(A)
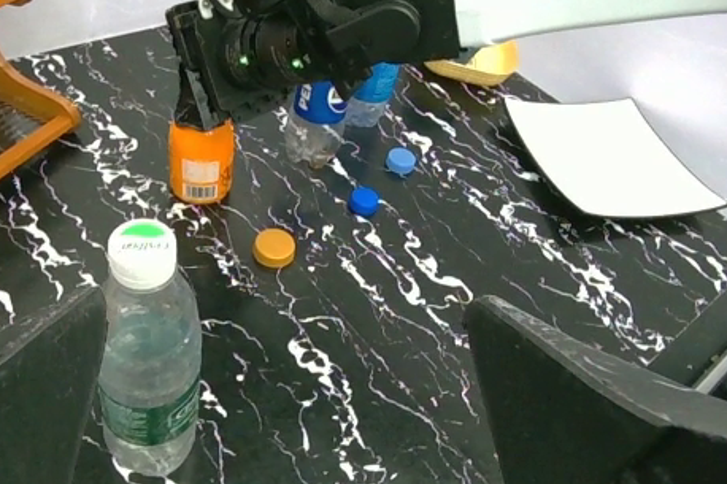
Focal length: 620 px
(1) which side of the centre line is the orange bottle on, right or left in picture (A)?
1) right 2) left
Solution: 2) left
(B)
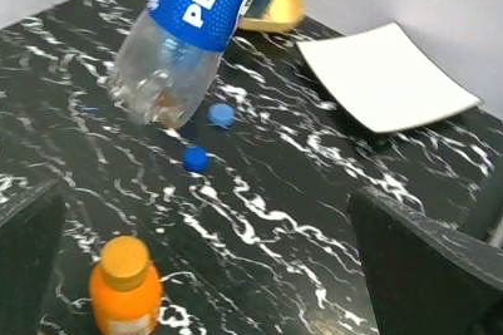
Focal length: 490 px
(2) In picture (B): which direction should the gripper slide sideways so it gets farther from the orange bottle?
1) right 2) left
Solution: 1) right
